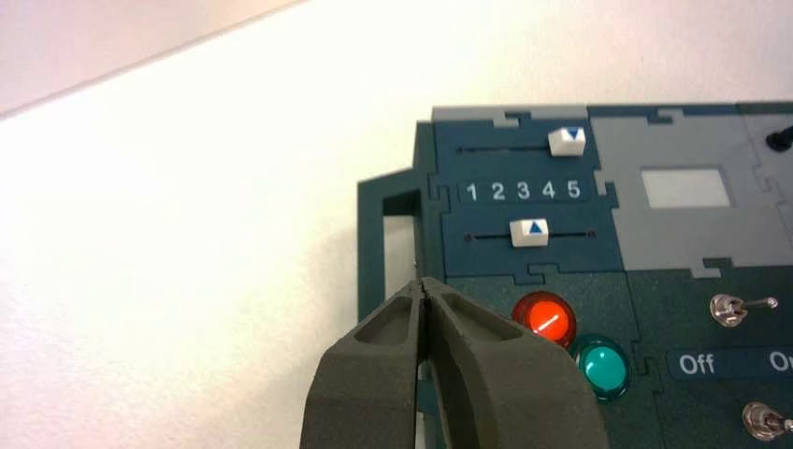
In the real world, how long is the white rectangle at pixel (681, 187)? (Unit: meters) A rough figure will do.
Roughly 0.05 meters at its longest.
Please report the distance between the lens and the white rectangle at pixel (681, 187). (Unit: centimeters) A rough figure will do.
Roughly 24 centimeters from the viewpoint.
